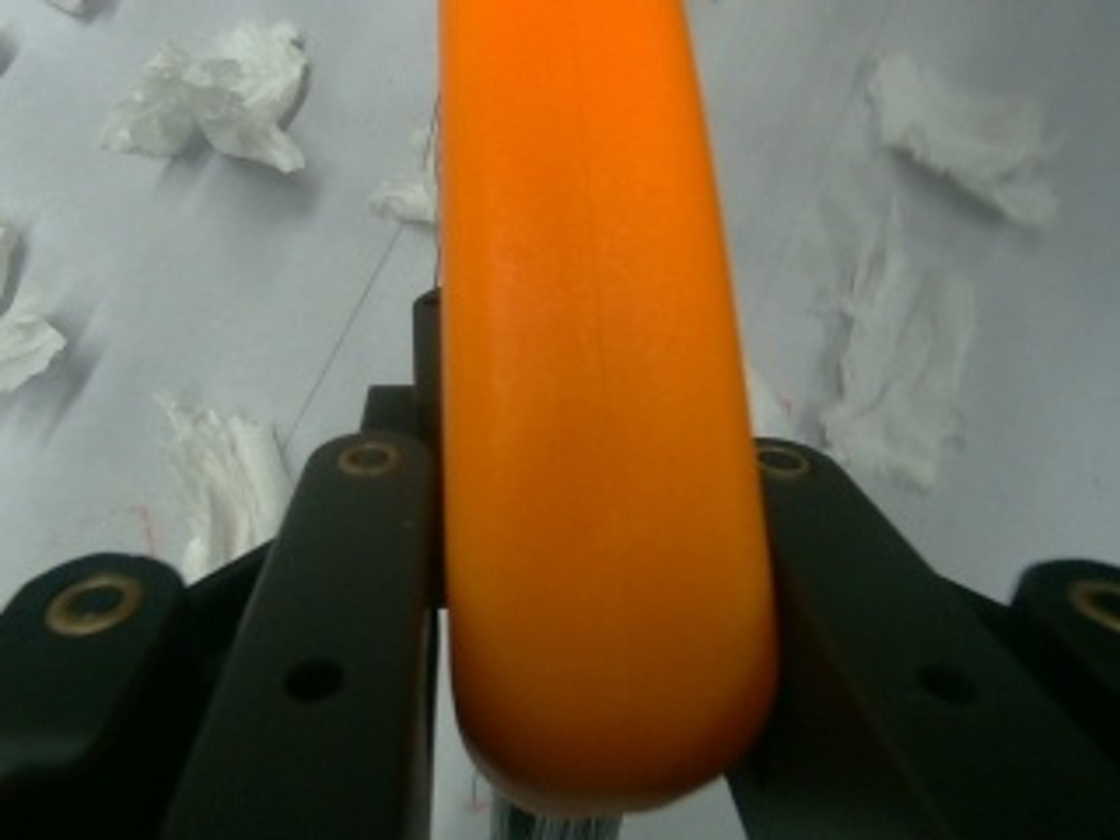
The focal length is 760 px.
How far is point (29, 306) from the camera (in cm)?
19.4
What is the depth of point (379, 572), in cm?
6.8
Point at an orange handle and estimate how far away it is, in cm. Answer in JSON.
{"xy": [610, 600], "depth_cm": 6.7}
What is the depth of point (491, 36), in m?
0.084
